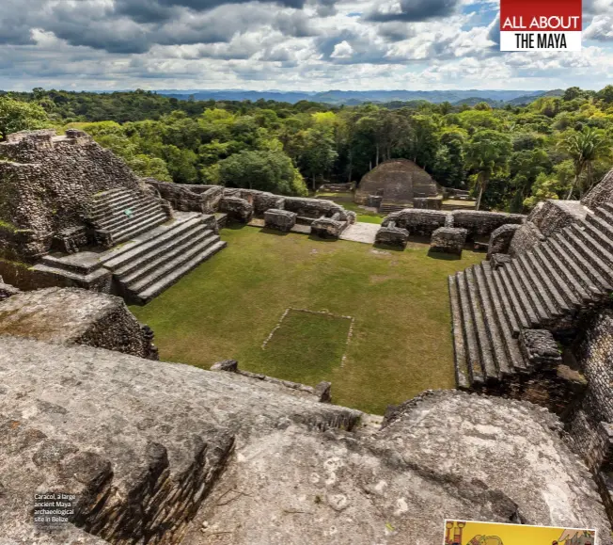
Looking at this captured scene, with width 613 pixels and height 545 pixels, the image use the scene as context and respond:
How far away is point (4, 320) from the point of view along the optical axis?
745 centimetres

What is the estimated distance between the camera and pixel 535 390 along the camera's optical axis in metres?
8.03

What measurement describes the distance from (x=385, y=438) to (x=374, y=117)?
48.8 metres

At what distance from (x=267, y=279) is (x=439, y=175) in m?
40.5

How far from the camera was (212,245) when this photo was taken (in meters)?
15.4

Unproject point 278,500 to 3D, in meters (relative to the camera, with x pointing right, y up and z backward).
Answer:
(-0.27, -2.24, -3.73)

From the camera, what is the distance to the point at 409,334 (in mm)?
10438

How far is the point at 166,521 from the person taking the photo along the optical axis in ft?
10.9

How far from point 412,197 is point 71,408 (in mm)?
37102

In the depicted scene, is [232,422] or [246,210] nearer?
[232,422]

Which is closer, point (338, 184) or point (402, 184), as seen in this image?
point (402, 184)

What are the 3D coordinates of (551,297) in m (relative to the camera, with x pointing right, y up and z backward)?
(5.99, -0.62, -9.30)

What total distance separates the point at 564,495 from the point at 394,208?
105 feet

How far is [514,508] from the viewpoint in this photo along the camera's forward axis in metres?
3.70

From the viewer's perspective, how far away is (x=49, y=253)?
12.2 metres

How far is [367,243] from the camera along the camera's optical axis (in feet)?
53.8

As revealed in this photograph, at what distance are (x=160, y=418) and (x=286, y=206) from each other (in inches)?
617

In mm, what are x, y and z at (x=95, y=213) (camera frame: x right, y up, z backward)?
(-7300, 2048, -13141)

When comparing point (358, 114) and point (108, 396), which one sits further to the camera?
point (358, 114)

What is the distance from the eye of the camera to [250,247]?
15961 millimetres

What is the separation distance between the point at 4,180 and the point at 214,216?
24.2ft

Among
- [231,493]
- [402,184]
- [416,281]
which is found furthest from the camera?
[402,184]

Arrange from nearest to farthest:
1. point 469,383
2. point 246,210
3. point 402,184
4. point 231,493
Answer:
point 231,493 < point 469,383 < point 246,210 < point 402,184
